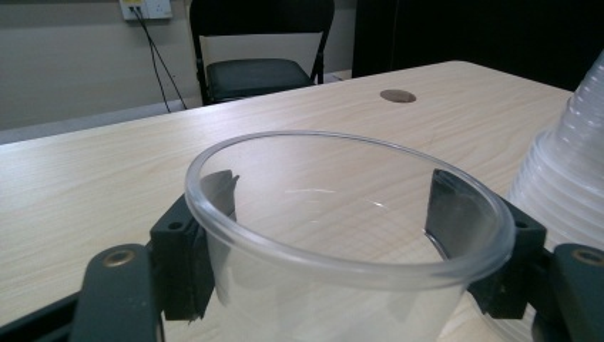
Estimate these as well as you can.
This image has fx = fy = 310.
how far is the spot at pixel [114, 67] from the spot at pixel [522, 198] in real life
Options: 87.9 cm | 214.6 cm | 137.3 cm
137.3 cm
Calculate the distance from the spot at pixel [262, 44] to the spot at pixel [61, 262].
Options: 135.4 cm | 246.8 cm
135.4 cm
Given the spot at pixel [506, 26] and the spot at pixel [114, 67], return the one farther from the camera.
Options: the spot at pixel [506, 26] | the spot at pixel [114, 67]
the spot at pixel [114, 67]
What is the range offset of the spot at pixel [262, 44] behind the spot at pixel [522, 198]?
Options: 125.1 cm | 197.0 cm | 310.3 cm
125.1 cm
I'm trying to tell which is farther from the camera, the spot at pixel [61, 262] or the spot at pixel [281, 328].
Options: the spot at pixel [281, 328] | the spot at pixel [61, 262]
the spot at pixel [61, 262]
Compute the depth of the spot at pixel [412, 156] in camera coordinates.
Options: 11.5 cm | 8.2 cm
11.5 cm
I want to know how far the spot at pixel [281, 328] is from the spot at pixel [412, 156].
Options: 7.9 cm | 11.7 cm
7.9 cm
